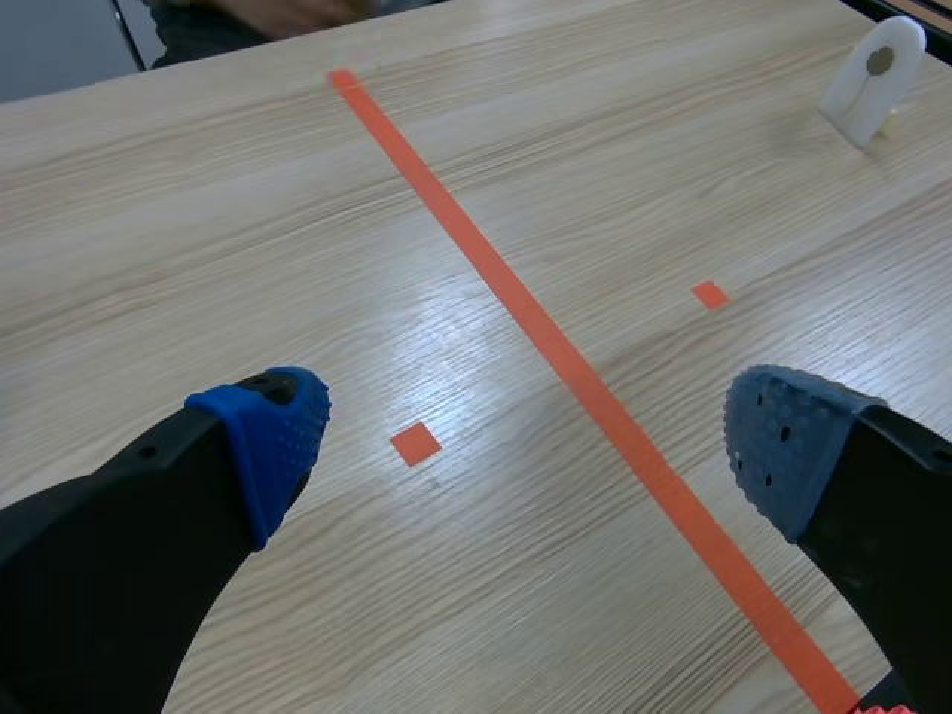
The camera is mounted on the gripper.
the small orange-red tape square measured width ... 2 centimetres.
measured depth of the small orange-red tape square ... 31 centimetres.
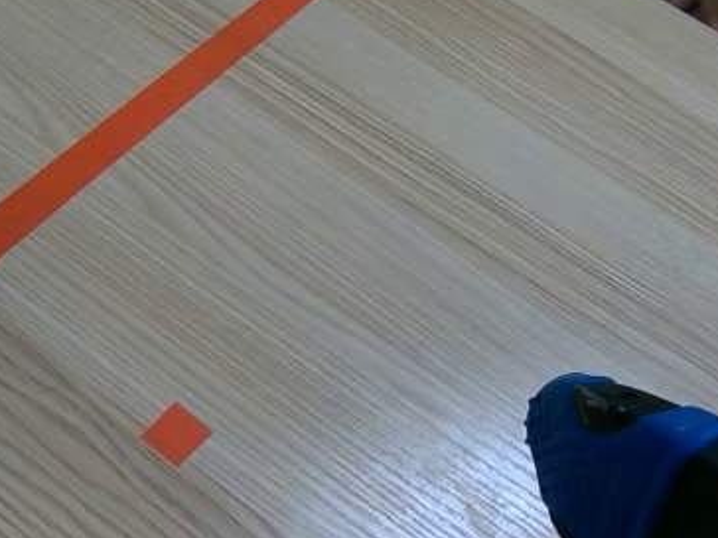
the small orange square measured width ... 2 centimetres.
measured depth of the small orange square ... 30 centimetres.
